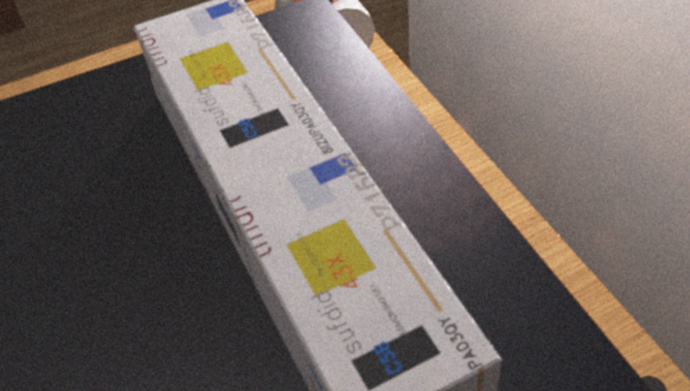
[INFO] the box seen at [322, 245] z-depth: 240 mm
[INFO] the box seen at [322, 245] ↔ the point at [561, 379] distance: 87 mm
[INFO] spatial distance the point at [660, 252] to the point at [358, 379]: 584 mm
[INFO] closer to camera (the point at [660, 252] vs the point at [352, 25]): The point at [352, 25]
